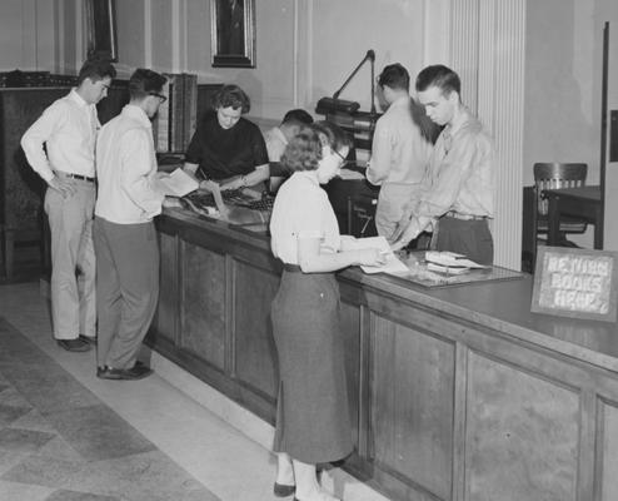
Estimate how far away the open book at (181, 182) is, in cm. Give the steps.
Endpoints: (158, 182), (199, 182)
Actual span ~ 23.8 cm
Span in the image = 199 - 158 = 41 px
Focal length ~ 1120 px
Distance from the camera = focal length * actual span / span in the image = 1120 * 23.8 / 41 = 650.1 cm
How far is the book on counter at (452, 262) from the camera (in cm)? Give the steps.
Endpoints: (424, 256), (488, 269)
Actual span ~ 27.8 cm
Span in the image = sqrt((488 - 424)**2 + (269 - 256)**2) = 65 px
Distance from the camera = focal length * actual span / span in the image = 1120 * 27.8 / 65 = 479.0 cm
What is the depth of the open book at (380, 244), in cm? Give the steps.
Endpoints: (352, 237), (408, 270)
Actual span ~ 27.2 cm
Span in the image = sqrt((408 - 352)**2 + (270 - 237)**2) = 65 px
Distance from the camera = focal length * actual span / span in the image = 1120 * 27.2 / 65 = 468.7 cm
